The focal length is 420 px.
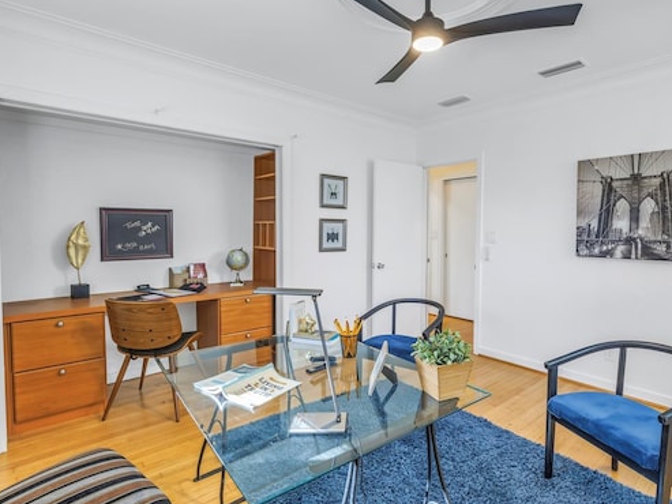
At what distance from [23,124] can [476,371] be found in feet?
13.2

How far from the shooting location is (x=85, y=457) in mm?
1640

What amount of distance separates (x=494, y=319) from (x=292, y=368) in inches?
98.2

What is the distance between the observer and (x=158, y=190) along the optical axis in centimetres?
378

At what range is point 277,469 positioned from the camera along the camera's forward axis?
4.28 ft

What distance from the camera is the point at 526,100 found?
353 cm

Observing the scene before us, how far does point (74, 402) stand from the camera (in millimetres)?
2901

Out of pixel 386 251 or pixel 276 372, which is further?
pixel 386 251

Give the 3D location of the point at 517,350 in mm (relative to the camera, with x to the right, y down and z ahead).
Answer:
(1674, 910, 3750)

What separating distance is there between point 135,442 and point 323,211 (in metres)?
2.26

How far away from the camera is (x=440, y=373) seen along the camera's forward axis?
5.43 ft

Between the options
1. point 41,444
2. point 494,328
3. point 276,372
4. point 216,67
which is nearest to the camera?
point 276,372

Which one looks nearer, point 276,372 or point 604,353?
point 276,372

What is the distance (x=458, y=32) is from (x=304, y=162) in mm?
2034

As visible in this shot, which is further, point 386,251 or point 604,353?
point 386,251

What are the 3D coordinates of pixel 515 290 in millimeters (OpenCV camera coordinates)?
(1649, 355, 3719)

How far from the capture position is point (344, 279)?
4.11 m

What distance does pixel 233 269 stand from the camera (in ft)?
13.0

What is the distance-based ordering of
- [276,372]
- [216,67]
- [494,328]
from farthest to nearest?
1. [494,328]
2. [216,67]
3. [276,372]

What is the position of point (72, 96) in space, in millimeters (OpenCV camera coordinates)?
(-1564, -937, 2668)

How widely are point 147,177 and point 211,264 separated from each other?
94 cm

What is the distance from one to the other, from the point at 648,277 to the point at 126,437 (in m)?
3.67

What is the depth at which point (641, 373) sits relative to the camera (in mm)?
2953
